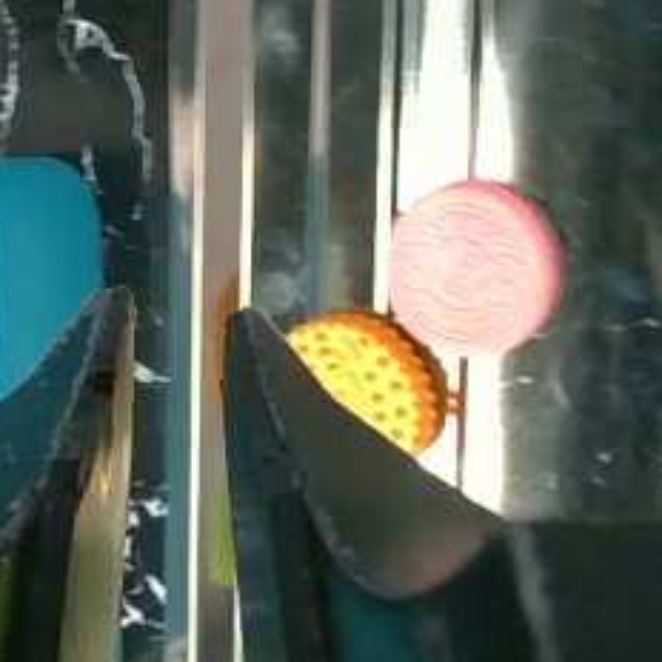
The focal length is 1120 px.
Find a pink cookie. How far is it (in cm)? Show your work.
Position in the image: (477, 272)
Endpoints: (476, 181), (476, 352)
Apparent span = 352 − 181 = 171 px
Real span ≈ 4.4 cm
Distance = focal length × real span / apparent span = 1120 × 4.4 / 171 = 28.8 cm
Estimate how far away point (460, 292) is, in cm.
28.6
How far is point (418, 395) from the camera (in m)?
0.290
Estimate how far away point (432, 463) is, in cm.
30.0
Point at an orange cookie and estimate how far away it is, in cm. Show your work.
Position in the image: (378, 372)
Endpoints: (317, 318), (440, 428)
Apparent span = √((440 − 317)² + (428 − 318)²) = 165 px
Real span ≈ 4.3 cm
Distance = focal length × real span / apparent span = 1120 × 4.3 / 165 = 29.2 cm
